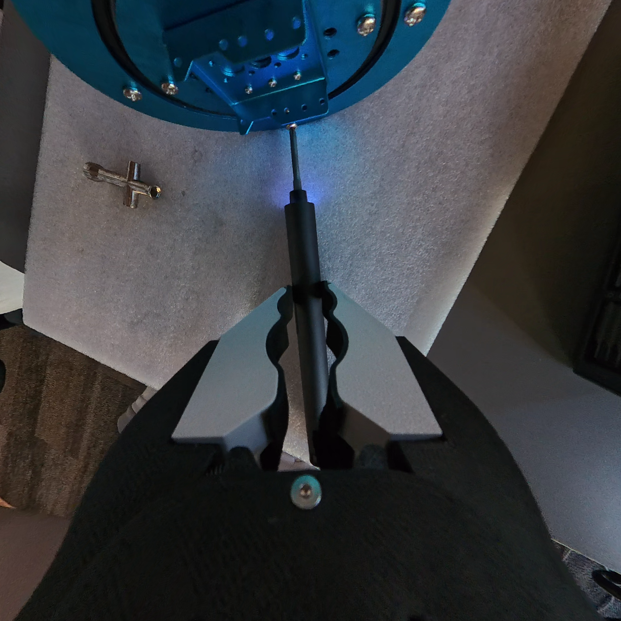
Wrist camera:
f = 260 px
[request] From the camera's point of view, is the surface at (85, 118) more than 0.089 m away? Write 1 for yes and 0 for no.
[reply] 1
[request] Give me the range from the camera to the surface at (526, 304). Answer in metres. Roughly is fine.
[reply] About 0.14 m from the camera.
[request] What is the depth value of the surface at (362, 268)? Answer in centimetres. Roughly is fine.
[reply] It's about 15 cm away.
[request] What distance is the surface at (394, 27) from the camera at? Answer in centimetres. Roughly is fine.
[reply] About 8 cm from the camera.
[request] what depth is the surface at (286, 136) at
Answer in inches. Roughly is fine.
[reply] About 6 in from the camera.
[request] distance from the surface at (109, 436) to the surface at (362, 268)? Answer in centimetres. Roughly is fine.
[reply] They're about 147 cm apart.
